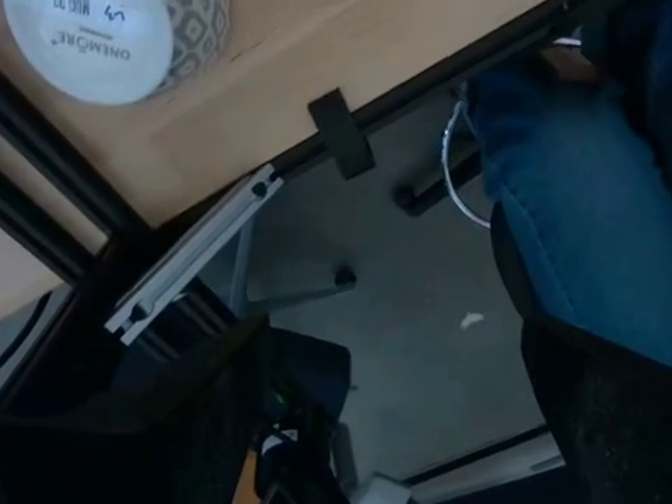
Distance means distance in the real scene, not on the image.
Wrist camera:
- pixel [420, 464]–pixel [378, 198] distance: 4.4 feet.
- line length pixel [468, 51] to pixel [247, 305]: 3.5 feet.
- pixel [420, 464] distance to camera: 6.5 feet.
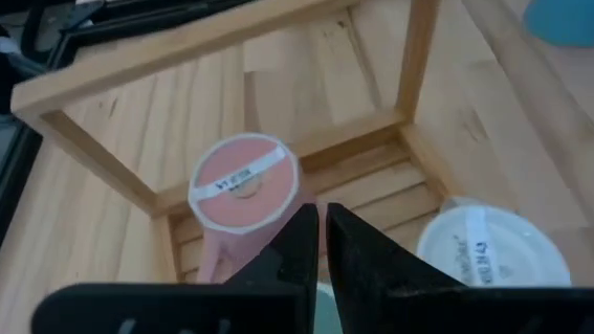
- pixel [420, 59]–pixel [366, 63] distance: 0.5 feet.
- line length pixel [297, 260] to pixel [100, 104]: 1.4 feet.
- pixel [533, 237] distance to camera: 0.5 feet.
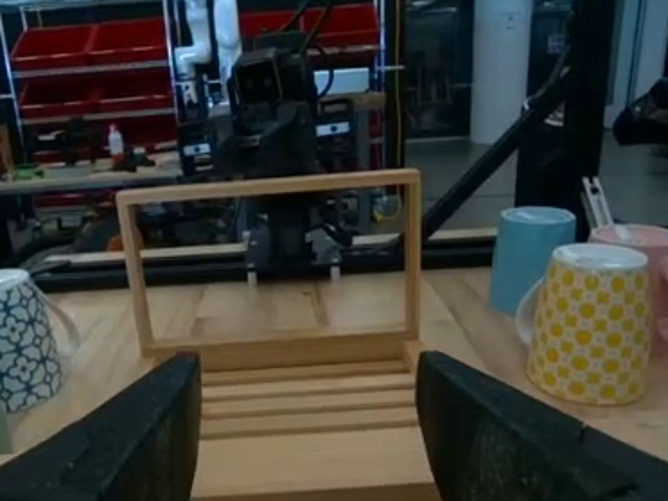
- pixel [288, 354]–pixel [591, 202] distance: 1.3 feet.
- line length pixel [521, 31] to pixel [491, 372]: 16.4 feet.
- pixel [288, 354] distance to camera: 1.7 feet.
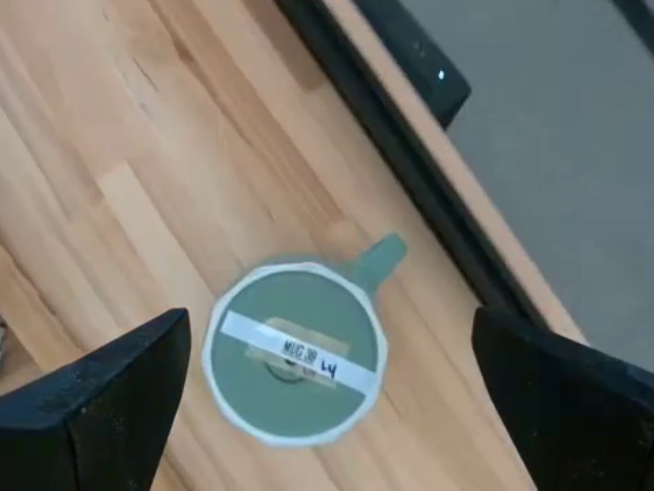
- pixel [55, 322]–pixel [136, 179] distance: 0.3 feet.
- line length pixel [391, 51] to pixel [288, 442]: 0.7 feet.
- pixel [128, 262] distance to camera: 0.8 feet.
